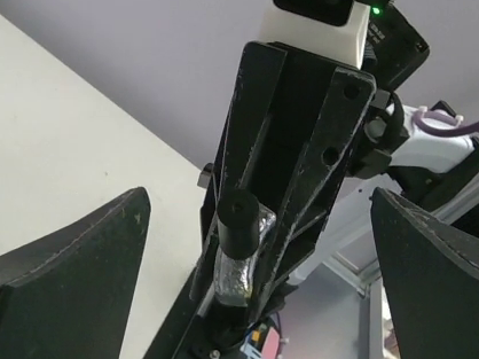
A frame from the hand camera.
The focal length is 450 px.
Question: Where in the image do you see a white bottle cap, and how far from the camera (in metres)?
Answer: can't see any white bottle cap

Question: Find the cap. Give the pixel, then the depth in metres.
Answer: (x=238, y=211), 0.15 m

